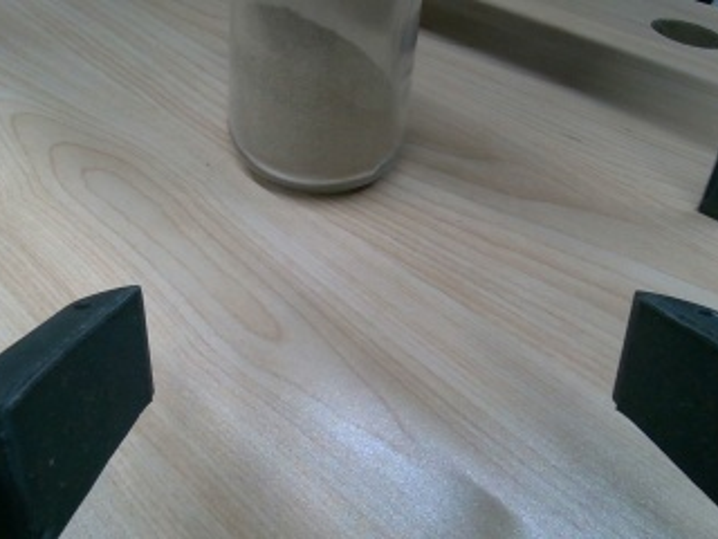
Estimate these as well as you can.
Q: Point to the grey-filled jar. If it isn't there, say can't see it.
A: (324, 95)
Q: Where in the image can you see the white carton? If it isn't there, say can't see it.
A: can't see it
